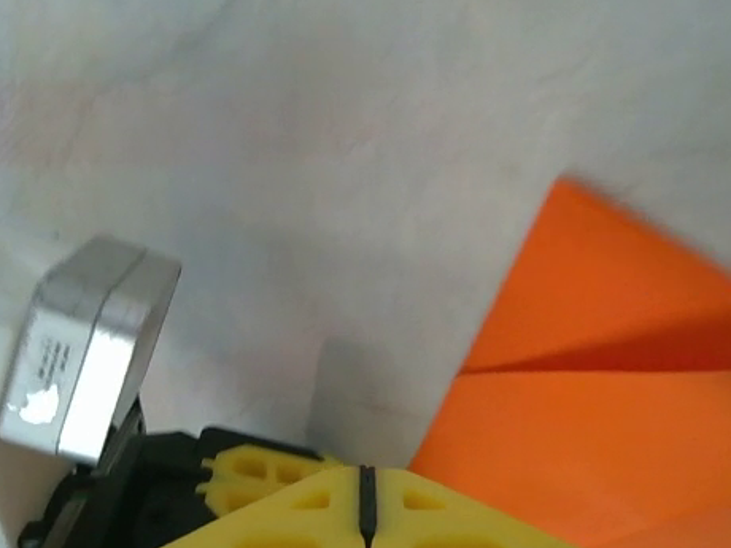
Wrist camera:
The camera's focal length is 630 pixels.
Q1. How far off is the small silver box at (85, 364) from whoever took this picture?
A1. 13.0cm

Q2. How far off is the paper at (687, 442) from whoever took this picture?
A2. 12.9cm

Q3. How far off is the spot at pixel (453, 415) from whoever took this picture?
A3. 17.4cm

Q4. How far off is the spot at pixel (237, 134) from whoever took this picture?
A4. 23.1cm

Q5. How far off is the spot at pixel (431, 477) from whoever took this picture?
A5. 18.2cm

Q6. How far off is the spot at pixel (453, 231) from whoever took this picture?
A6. 16.6cm

